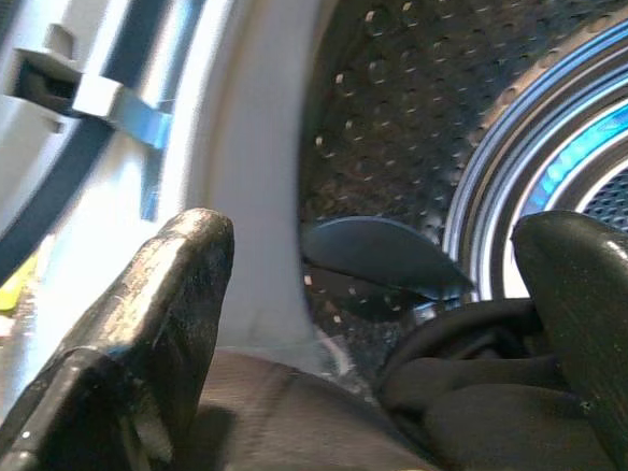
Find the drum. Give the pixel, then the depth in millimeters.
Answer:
(399, 124), 449 millimeters

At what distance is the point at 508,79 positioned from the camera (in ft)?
1.729

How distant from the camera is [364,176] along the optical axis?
1.414ft

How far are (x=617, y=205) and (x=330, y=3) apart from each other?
0.488 m

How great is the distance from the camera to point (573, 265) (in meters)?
0.080

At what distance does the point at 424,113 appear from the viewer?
0.471 meters

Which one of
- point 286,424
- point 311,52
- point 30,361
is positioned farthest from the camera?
point 311,52

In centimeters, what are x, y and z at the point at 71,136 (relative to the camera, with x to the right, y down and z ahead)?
(-9.8, -4.0, 17.5)

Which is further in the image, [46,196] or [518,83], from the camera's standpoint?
[518,83]

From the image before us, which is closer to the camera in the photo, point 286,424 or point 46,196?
point 286,424

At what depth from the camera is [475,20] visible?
17.13 inches

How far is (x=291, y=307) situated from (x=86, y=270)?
0.096m

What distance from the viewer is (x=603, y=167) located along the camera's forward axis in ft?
1.814

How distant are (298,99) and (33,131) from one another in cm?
12.5

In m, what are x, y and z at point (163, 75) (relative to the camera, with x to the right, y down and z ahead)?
(-0.069, -0.074, 0.200)

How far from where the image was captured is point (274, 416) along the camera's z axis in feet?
0.303

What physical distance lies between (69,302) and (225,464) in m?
0.142

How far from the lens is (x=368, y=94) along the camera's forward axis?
0.400 m
